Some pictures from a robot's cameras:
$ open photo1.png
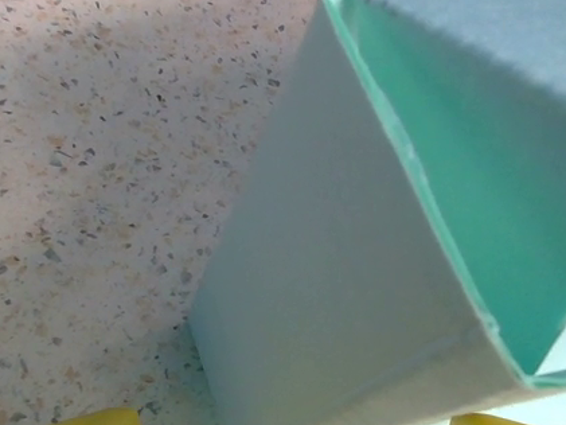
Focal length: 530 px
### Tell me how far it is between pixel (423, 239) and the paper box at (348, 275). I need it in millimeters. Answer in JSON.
{"estimate_mm": 16}

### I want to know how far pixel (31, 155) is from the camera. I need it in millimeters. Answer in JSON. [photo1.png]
{"estimate_mm": 145}

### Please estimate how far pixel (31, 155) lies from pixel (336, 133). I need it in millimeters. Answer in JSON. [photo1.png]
{"estimate_mm": 106}

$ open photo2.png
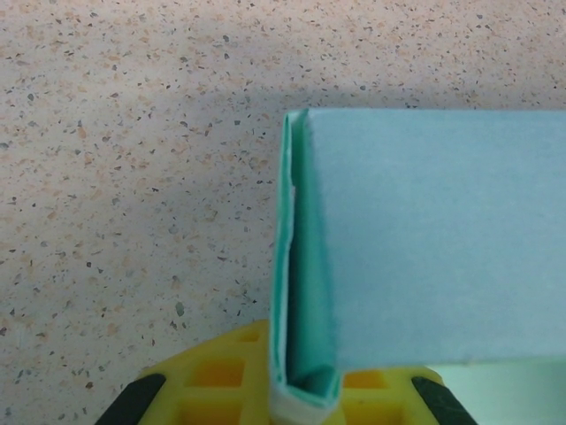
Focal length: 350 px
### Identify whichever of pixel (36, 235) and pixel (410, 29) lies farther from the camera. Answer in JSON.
{"estimate": "pixel (410, 29)"}

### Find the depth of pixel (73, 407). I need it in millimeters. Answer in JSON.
{"estimate_mm": 125}

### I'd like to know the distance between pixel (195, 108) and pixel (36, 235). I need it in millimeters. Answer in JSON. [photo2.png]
{"estimate_mm": 90}

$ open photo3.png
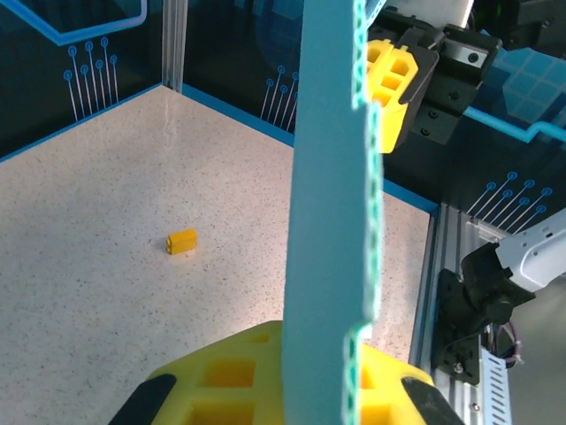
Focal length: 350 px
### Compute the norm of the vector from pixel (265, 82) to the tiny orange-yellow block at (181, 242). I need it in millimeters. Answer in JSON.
{"estimate_mm": 470}

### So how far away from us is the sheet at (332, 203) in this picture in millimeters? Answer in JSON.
{"estimate_mm": 55}

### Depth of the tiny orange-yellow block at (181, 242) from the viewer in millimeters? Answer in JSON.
{"estimate_mm": 504}

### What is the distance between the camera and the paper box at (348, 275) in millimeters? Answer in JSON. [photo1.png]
{"estimate_mm": 74}

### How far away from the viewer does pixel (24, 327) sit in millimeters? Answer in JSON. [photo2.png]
{"estimate_mm": 130}

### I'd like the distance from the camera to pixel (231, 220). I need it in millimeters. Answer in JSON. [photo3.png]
{"estimate_mm": 594}

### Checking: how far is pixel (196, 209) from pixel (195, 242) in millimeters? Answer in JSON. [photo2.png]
{"estimate_mm": 15}

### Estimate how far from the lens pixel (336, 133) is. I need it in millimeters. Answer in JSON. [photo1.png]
{"estimate_mm": 71}

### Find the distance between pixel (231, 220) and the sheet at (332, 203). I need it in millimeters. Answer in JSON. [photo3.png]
{"estimate_mm": 548}

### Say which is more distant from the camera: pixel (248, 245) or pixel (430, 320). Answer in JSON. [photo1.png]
{"estimate": "pixel (248, 245)"}

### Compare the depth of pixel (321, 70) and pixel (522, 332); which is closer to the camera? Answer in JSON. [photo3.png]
{"estimate": "pixel (321, 70)"}

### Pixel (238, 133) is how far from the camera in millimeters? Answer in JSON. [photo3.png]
{"estimate_mm": 779}

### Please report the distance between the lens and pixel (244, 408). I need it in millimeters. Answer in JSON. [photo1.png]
{"estimate_mm": 119}

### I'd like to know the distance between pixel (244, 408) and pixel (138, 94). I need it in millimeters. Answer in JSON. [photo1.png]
{"estimate_mm": 103}

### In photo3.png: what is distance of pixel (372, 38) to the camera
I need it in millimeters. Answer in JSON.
{"estimate_mm": 201}

